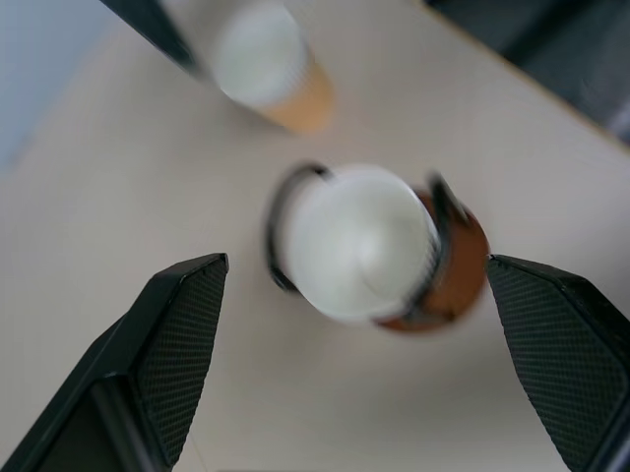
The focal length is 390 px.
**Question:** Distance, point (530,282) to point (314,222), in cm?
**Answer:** 13.4

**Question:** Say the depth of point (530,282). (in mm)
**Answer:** 83

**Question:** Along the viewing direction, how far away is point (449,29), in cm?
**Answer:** 29.0

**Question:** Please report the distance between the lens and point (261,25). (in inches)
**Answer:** 10.3

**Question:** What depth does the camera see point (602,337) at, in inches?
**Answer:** 2.5

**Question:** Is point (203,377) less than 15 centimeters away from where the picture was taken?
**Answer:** yes

